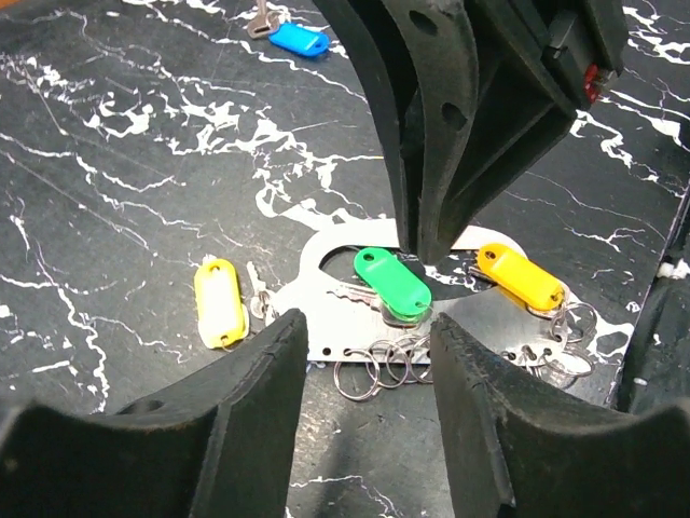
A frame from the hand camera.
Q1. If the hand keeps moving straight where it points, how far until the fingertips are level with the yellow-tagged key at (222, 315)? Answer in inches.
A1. 1.9 inches

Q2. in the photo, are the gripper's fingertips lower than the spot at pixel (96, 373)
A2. No

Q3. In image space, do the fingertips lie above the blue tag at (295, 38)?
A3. No

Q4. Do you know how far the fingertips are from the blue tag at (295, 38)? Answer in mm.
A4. 257 millimetres

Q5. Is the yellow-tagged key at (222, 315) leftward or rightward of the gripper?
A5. Left

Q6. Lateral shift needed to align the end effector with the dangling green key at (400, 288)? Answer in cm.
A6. 1.6 centimetres right

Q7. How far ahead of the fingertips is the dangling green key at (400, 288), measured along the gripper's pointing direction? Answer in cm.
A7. 6.0 centimetres

